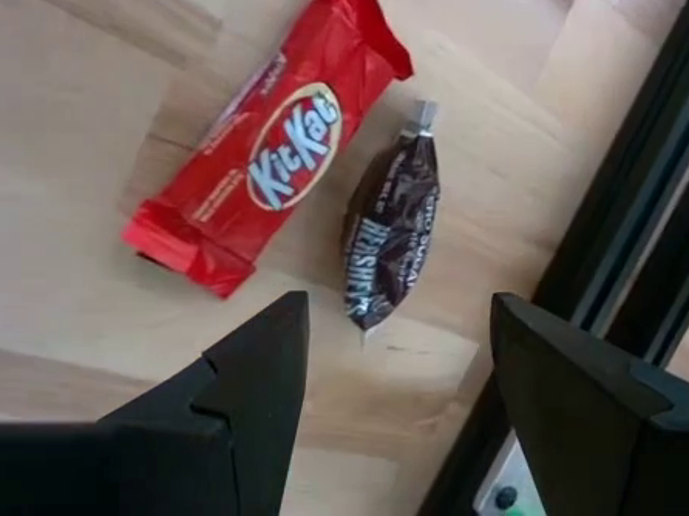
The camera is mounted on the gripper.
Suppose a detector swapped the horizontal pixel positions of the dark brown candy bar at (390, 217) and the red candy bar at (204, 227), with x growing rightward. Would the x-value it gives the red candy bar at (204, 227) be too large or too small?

too large

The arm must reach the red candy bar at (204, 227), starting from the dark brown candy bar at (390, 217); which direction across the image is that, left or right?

left

